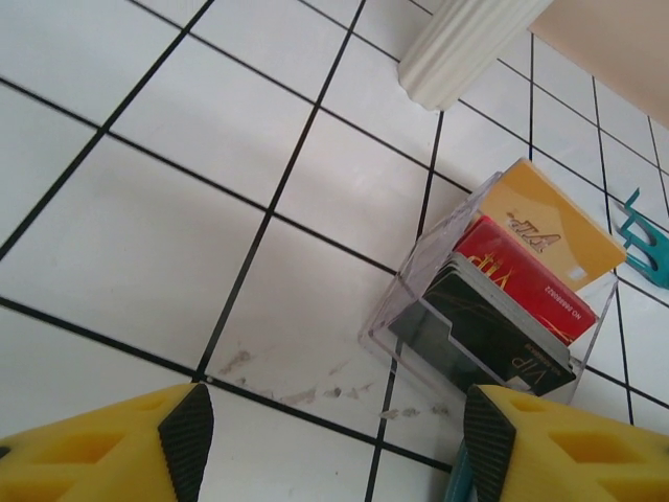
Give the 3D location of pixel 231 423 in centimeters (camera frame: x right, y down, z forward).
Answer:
(-4.7, 7.8, 19.0)

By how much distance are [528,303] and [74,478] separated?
230 millimetres

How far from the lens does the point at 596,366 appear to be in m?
0.306

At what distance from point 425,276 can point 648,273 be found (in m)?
0.285

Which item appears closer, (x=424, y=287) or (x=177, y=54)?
(x=424, y=287)

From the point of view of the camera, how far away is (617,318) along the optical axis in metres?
0.340

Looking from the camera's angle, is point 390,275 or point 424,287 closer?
point 424,287

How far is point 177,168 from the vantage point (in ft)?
0.756

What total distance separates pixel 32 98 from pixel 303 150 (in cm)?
15.0

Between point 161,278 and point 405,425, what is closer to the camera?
point 161,278

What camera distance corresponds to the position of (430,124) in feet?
1.116

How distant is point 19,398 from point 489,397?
0.177 meters

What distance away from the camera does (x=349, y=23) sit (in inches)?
13.80

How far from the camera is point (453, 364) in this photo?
23.1 cm

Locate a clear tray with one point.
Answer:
(418, 314)

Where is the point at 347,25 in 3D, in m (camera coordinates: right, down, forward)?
(0.013, -0.193, 0.348)

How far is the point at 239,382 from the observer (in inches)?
7.83

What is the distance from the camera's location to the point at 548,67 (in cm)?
47.4
